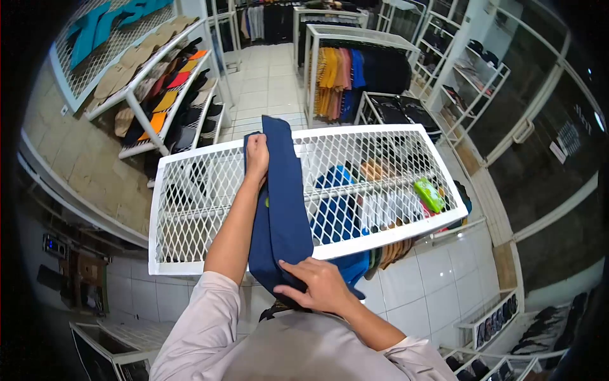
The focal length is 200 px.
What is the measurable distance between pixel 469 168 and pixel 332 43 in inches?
80.26

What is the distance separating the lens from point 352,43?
4.283ft

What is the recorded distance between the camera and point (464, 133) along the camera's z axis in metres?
1.832

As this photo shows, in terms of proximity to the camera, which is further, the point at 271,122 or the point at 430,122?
the point at 430,122

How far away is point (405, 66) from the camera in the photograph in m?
1.416

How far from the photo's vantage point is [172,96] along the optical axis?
2.098ft

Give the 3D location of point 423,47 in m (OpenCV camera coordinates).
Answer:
(1.527, -2.010, 1.900)

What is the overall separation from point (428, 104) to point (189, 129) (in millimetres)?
2439

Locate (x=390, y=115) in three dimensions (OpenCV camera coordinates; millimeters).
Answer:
(552, -545, 1298)

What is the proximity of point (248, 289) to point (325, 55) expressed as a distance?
1932 mm

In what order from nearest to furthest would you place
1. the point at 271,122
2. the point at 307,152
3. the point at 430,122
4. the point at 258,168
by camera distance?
the point at 258,168, the point at 271,122, the point at 307,152, the point at 430,122

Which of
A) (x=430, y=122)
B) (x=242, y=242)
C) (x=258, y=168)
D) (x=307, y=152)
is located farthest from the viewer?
(x=430, y=122)

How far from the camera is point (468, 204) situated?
40.50 inches

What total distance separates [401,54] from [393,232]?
1738 mm

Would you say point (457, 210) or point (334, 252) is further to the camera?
point (457, 210)

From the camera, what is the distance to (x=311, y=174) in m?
0.531

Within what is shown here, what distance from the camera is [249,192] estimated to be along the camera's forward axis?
1.306 feet

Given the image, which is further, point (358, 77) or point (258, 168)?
point (358, 77)

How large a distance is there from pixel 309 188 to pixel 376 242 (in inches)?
8.68

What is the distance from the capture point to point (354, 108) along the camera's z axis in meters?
1.719

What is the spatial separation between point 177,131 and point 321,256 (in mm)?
940

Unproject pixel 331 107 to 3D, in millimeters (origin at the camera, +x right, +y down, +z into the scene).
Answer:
(151, -797, 1801)

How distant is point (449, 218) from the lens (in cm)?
48.6
